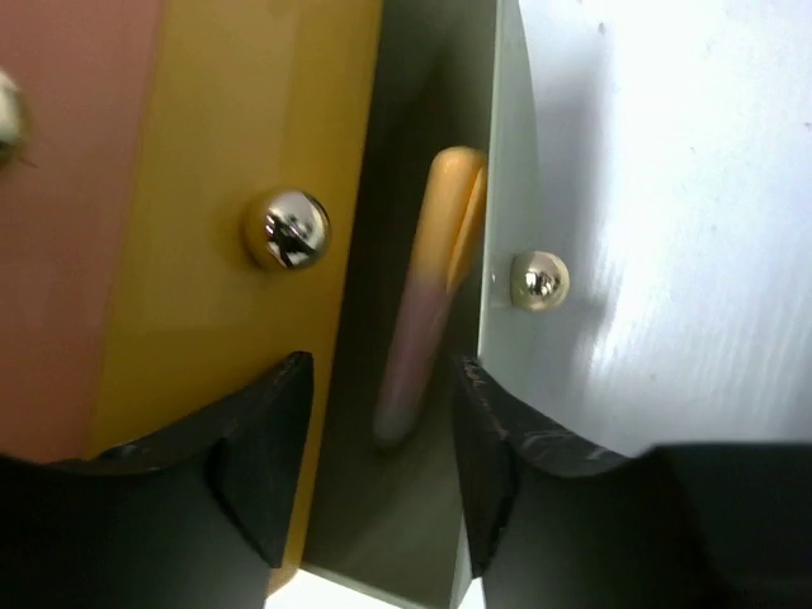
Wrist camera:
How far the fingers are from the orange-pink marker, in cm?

2.8

